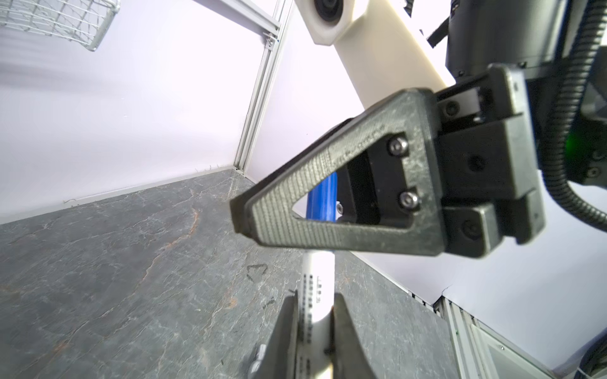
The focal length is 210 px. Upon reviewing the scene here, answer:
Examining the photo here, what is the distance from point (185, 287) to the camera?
0.325m

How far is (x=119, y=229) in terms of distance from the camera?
1.171 feet

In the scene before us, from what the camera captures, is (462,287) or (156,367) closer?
(156,367)

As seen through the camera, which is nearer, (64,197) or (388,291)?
(64,197)

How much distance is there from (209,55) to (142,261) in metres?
0.412

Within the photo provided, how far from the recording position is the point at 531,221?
0.250ft

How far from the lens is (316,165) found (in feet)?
0.251

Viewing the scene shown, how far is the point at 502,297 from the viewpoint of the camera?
533mm

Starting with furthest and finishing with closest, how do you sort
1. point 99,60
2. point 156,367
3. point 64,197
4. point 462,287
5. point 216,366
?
point 462,287
point 64,197
point 99,60
point 216,366
point 156,367

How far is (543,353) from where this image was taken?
1.723 feet

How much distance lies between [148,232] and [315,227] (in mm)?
415

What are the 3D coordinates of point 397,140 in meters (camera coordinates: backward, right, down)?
(-0.084, 0.035, -0.017)

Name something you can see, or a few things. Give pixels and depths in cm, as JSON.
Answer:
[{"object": "blue cap", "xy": [323, 193], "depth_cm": 9.3}, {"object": "white pen", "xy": [318, 282], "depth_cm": 8.0}]

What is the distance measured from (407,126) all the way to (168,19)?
48.6cm

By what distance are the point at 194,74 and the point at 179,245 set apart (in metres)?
0.341

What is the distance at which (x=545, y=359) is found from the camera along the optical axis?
52.6 centimetres

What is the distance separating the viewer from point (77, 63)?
313mm

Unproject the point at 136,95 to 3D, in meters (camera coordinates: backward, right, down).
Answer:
(-0.394, -0.317, -0.157)
